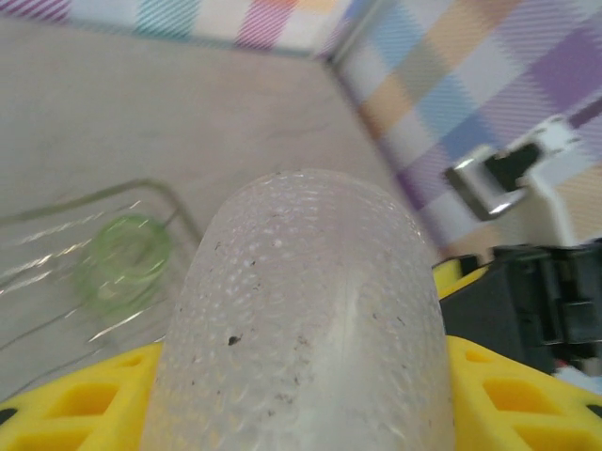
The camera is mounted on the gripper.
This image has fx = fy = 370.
Which object, the point at 324,115 or the point at 279,213, has more distance to the camera?
Answer: The point at 324,115
From where the camera sits, does the point at 243,340 lie nearer than the point at 511,250? True or false?
Answer: True
Could you estimate how far the point at 444,386 is from the camera? (in m) No need to be exact.
Answer: 0.07 meters
Estimate how far from the lens the point at 404,278 is. (in m) No need to be exact.
Answer: 0.08 meters
Looking at this photo, what's the depth of the point at 366,356? (in m) No need to be exact.
Answer: 0.06 meters
How much is the distance from the point at 404,278 to the point at 511,250? (in m) No need to be exact.
Answer: 0.16 meters
